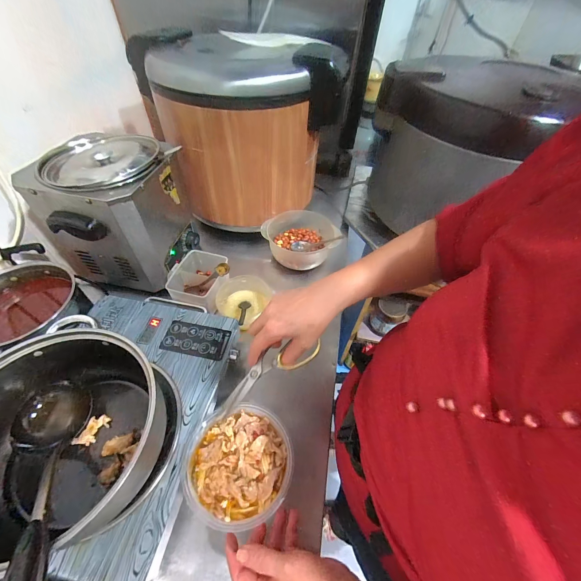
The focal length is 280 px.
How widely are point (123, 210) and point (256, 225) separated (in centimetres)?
34.6

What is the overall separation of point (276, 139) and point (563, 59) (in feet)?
5.521

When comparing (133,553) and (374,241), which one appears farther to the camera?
(374,241)

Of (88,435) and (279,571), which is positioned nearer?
(279,571)

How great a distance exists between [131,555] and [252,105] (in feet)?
2.209

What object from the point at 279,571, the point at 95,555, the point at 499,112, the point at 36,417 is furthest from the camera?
the point at 499,112

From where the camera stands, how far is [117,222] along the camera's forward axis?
1.538 feet

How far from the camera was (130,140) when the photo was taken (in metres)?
0.549

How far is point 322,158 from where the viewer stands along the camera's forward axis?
1.013m

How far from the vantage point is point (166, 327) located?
1.643 ft

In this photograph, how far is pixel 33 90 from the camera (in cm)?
73.9

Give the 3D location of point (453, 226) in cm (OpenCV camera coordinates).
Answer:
(19.5, -7.6, 33.1)

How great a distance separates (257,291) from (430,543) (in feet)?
1.631

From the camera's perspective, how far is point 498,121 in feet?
1.711

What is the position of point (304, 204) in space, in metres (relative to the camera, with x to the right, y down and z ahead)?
(0.039, -0.235, 0.751)

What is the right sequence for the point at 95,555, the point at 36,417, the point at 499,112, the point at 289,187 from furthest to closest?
the point at 289,187 > the point at 499,112 > the point at 36,417 > the point at 95,555

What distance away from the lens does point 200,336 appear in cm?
49.0

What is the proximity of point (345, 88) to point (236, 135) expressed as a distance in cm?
26.7

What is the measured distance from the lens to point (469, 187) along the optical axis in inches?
21.57

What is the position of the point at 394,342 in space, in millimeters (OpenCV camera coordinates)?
(120, 61, 320)

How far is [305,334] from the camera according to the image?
336mm

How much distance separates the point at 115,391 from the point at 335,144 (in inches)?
38.99

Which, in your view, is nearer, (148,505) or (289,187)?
(148,505)
